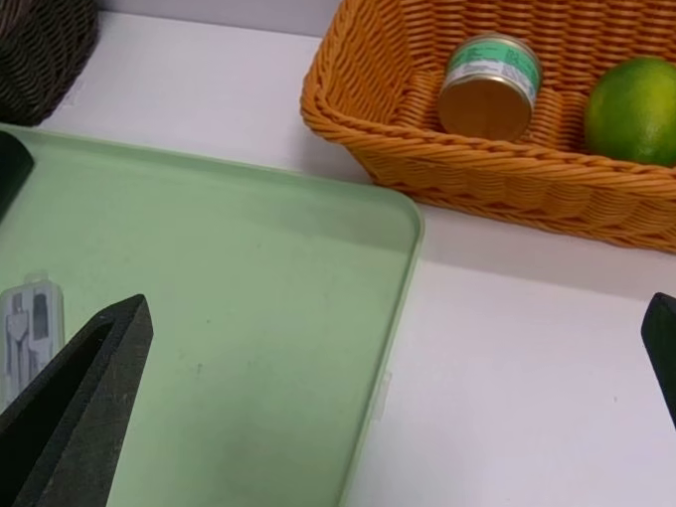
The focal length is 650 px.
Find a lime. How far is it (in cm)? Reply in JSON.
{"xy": [640, 108], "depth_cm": 38.5}
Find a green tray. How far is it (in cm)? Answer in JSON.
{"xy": [265, 253], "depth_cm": 43.4}
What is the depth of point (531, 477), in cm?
34.5
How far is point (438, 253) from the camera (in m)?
0.431
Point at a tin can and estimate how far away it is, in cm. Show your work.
Position in the image: (490, 86)
Edge pixels: (446, 75), (534, 99)
Span in pixels = √((534 - 446)² + (99 - 75)²) = 91 px
Physical span ≈ 5.8 cm
Distance from the camera = focal length × physical span / span in pixels = 650 × 5.8 / 91 = 41.4 cm
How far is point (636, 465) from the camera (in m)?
0.346
